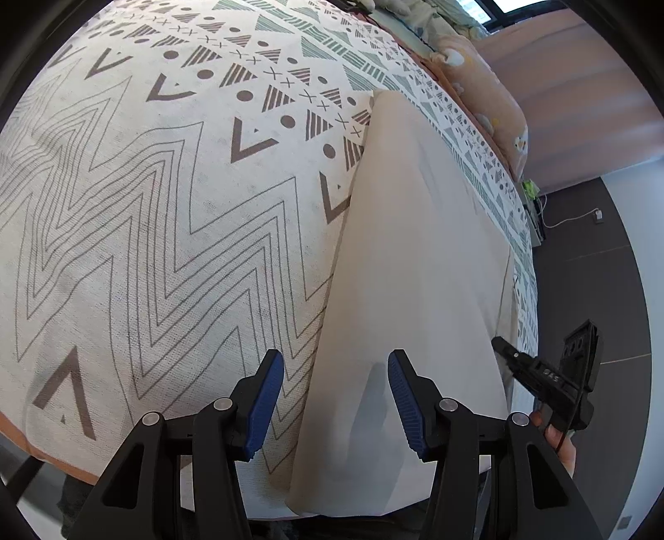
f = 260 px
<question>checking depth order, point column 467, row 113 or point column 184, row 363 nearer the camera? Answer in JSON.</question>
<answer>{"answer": "point column 184, row 363"}</answer>
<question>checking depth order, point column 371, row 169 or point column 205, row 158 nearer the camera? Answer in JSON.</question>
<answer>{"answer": "point column 205, row 158"}</answer>
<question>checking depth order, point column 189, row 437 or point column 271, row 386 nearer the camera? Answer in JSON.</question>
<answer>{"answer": "point column 189, row 437"}</answer>
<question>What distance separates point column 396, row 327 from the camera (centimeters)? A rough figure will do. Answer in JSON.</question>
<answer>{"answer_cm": 16}</answer>
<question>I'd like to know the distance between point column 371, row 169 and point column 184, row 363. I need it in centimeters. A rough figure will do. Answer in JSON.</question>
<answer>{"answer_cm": 19}</answer>
